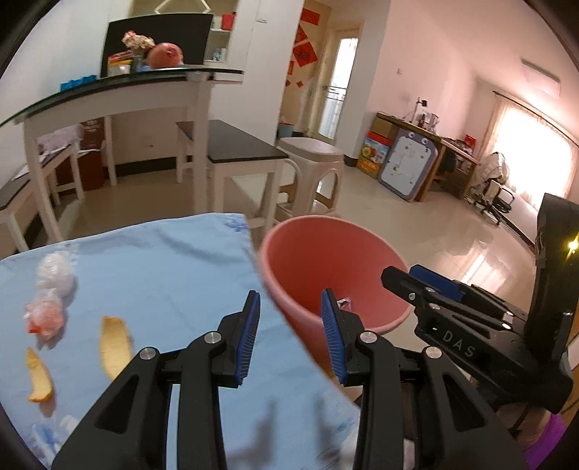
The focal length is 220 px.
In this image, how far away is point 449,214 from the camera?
218.3 cm

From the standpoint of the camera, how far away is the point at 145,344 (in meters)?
0.179

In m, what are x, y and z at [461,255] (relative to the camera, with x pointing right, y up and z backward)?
(1.497, -0.151, -1.521)

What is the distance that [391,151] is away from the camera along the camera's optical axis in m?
2.125

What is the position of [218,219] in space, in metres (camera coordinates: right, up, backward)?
(-0.115, 0.029, -0.345)

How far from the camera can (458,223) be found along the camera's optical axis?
204.0cm

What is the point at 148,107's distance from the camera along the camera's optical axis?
43.6cm

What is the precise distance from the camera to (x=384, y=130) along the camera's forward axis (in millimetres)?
2129

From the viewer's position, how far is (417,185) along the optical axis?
192.8cm

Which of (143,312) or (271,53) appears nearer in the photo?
(143,312)

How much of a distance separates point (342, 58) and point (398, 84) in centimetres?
97.5

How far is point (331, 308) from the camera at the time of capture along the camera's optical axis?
102 mm

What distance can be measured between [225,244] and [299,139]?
94.5 centimetres

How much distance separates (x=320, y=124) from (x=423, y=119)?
1.590m

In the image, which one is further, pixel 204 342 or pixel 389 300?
pixel 389 300

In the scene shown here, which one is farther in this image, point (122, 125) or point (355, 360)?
point (122, 125)

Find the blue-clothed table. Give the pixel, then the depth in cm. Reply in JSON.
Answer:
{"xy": [163, 268], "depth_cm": 26.4}

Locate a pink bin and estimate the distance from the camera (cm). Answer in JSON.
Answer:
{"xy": [328, 260], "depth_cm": 39.7}

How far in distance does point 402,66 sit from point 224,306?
3.083m
